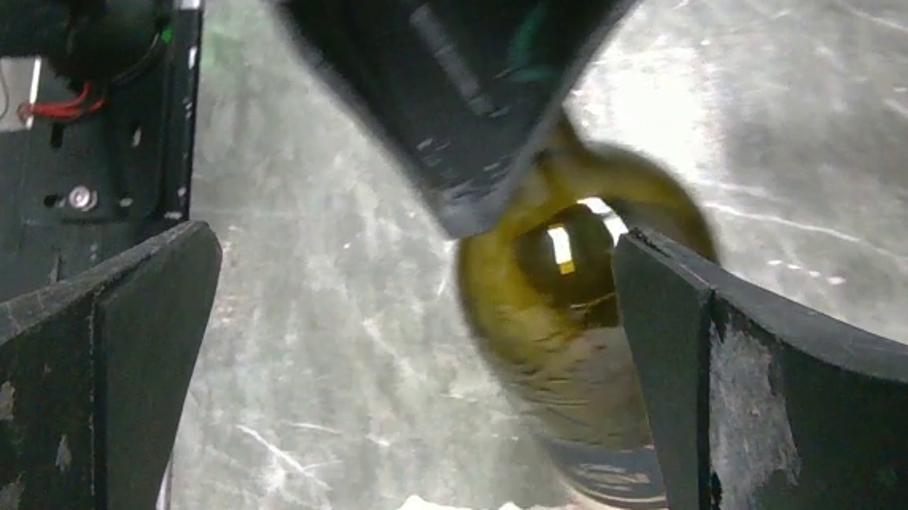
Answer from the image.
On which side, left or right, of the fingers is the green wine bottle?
My answer: right.
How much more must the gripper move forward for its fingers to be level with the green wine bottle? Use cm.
The green wine bottle is 0.5 cm ahead.
